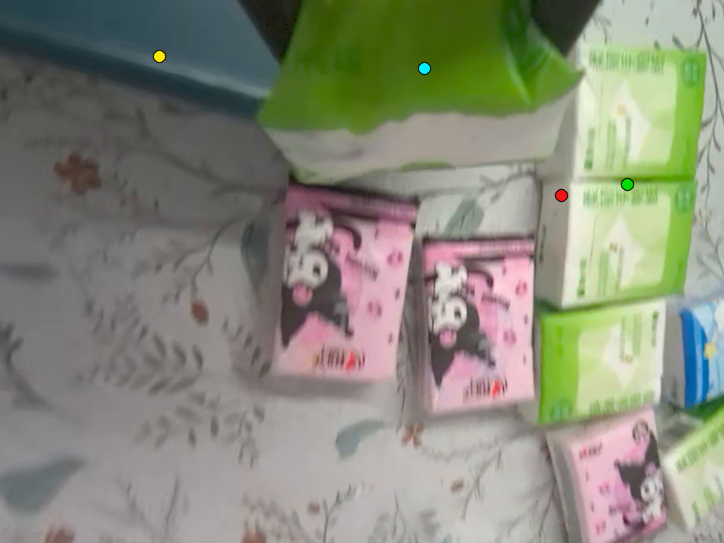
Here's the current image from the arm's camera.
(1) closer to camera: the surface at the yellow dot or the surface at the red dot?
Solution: The surface at the yellow dot
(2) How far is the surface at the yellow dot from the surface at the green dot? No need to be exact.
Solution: 20 cm
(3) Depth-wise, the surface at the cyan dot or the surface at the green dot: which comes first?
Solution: The surface at the cyan dot
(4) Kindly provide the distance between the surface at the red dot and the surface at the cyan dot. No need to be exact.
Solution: 19 cm
